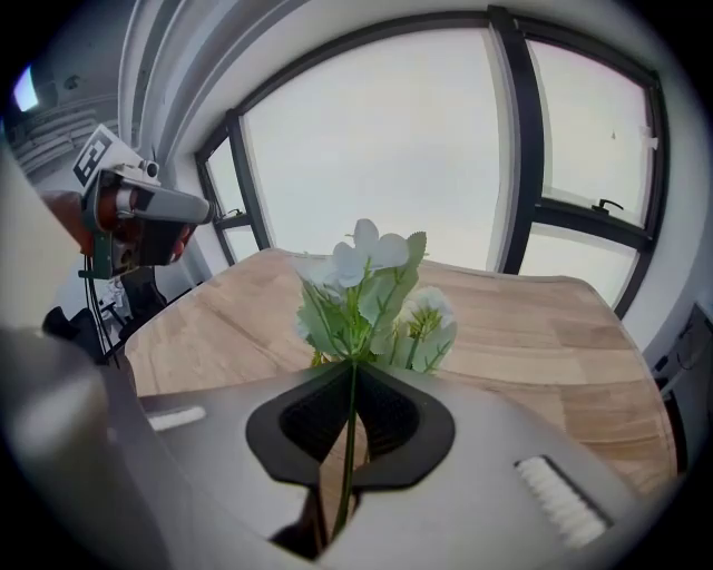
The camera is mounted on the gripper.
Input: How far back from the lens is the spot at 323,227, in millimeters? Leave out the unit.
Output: 1049
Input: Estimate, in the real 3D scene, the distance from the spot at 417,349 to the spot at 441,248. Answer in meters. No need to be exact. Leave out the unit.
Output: 0.80
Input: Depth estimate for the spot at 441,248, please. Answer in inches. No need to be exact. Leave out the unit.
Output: 31
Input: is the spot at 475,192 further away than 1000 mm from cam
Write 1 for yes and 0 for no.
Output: 0
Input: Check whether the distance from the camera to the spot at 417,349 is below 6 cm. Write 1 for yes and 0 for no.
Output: 0
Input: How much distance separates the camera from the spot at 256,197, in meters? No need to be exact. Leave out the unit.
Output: 1.14
